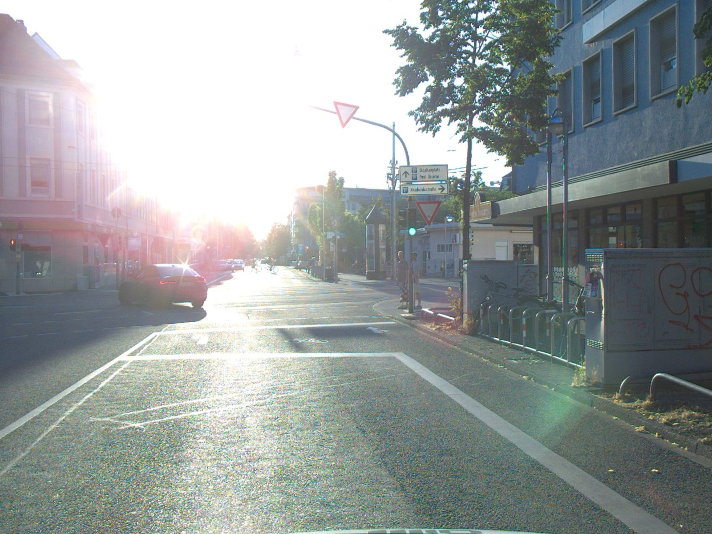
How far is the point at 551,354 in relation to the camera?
36.1ft

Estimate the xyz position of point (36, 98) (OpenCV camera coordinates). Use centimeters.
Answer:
(-1764, -887, 4045)

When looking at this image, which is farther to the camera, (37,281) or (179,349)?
(37,281)

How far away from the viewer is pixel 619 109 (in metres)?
18.3

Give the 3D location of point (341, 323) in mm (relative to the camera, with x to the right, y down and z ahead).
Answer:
(-378, 1384, 18392)

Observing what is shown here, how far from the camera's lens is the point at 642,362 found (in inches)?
344

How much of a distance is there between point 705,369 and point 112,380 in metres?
7.49

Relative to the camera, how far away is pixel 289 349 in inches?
514

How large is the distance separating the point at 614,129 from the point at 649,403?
1254cm

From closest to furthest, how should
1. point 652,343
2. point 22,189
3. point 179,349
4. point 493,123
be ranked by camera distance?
point 652,343
point 179,349
point 493,123
point 22,189

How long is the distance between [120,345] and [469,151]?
872 centimetres

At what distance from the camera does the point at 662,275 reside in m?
8.79

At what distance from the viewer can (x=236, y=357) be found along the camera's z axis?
12.0m

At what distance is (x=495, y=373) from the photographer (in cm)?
1040

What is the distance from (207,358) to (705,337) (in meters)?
7.46

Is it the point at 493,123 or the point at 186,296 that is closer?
the point at 493,123

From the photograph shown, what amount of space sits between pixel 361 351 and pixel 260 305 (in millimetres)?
13534

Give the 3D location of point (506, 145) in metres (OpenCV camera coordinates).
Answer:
(3.65, -2.80, 17.24)

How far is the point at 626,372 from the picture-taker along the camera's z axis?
872 cm

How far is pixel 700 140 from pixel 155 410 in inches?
487

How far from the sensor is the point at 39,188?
133ft

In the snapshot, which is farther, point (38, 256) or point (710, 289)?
point (38, 256)

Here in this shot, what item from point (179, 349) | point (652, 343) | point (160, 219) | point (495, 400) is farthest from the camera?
point (160, 219)
